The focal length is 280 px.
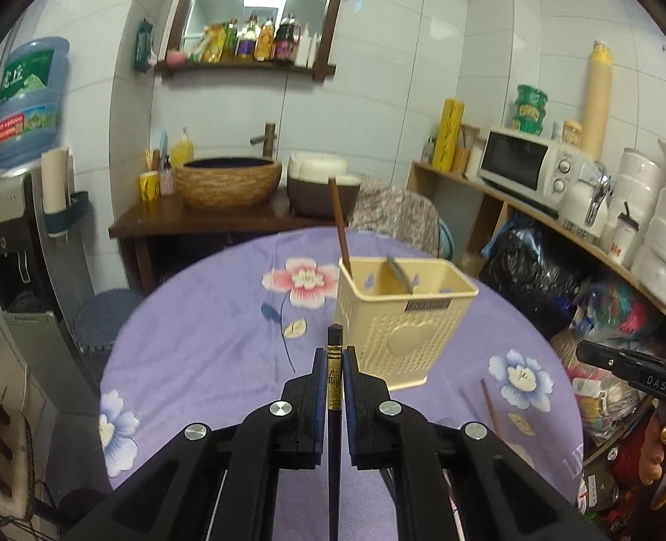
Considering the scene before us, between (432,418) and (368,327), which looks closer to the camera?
(368,327)

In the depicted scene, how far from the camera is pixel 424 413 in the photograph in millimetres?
296

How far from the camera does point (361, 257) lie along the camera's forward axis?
2.031ft

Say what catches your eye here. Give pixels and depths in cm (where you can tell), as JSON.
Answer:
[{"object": "cream perforated plastic utensil holder", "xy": [402, 339], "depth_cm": 26.9}, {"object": "gold band", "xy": [335, 381]}, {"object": "lilac flowered tablecloth", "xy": [209, 343], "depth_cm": 34.4}, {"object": "metal spoon", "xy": [399, 274], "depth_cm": 27.9}]

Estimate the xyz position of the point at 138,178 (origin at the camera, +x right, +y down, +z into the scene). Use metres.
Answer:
(-0.772, -0.378, 0.858)

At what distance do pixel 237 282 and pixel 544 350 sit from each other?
2.020 ft

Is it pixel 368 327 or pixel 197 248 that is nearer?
pixel 368 327

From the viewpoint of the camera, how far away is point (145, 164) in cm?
90.7

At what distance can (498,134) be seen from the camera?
89.0 cm

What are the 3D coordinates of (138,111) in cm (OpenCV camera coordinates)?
(-73.5, -61.6, 72.1)

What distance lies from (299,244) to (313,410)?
558 mm

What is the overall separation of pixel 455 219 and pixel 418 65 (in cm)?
83.7

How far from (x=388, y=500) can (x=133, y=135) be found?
121.1cm

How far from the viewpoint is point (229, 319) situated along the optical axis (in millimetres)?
393

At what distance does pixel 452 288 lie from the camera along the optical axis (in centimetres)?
30.2

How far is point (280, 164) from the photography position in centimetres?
88.9

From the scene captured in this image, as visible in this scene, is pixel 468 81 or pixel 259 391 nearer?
pixel 259 391

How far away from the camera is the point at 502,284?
775 mm
